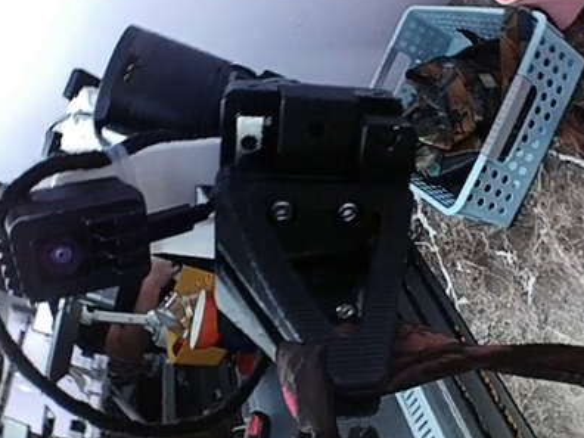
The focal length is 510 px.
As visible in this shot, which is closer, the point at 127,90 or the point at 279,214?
the point at 279,214

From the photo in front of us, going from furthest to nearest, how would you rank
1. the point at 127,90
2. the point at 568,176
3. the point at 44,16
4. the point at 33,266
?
the point at 44,16, the point at 568,176, the point at 127,90, the point at 33,266

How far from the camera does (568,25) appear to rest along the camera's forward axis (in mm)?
449

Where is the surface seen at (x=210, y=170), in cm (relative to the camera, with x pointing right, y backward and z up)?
(-3.1, -18.7, 1.8)

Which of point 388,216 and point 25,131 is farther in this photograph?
point 25,131

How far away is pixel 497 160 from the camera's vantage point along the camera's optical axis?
430mm

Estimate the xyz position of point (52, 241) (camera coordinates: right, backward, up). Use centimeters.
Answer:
(-7.9, -15.4, -0.8)

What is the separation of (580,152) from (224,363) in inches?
33.87

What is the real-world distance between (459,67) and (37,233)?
1.637ft

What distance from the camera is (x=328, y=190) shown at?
16.5 centimetres

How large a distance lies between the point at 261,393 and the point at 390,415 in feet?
1.28

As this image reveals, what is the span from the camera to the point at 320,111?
0.17 metres

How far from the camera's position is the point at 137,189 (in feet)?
0.54

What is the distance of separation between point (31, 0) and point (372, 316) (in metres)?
0.77

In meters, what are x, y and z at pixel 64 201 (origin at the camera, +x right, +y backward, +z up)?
(-0.076, -0.156, 0.005)

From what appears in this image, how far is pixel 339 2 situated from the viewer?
2.434 feet

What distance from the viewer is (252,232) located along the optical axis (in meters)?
0.15

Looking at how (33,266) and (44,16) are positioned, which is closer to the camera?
(33,266)

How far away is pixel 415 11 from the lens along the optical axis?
61.5 cm

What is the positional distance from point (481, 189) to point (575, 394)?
203 mm

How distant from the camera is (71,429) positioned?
3.23 meters

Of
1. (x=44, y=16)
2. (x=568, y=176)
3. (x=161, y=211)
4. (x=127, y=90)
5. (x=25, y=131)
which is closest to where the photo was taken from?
(x=161, y=211)

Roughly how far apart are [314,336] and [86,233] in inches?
3.30
